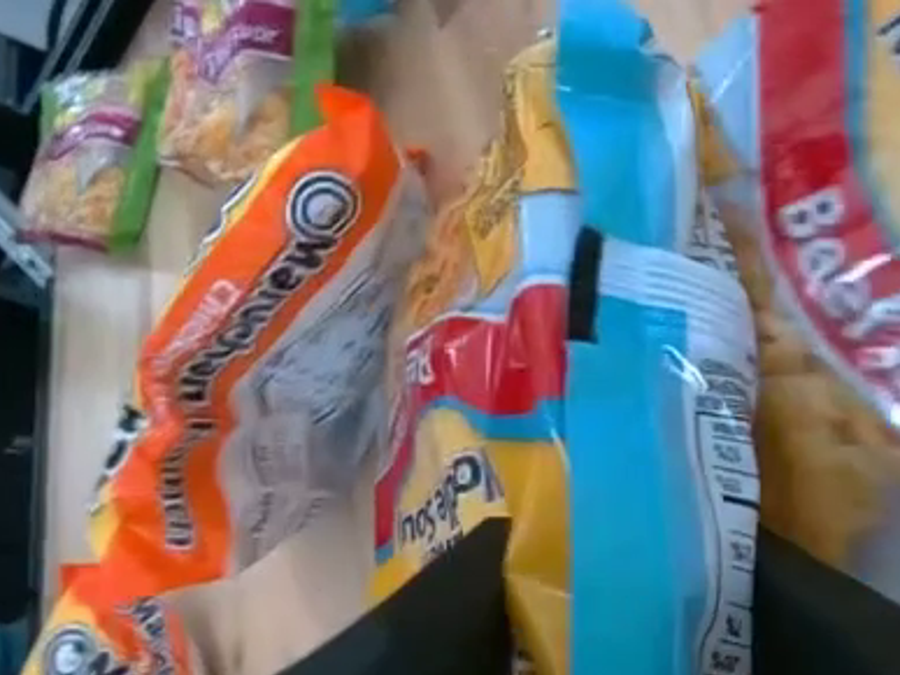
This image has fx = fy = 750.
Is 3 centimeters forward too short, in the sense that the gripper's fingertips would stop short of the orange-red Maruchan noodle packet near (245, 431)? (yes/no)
Yes.
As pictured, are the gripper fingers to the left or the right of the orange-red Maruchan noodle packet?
Right.
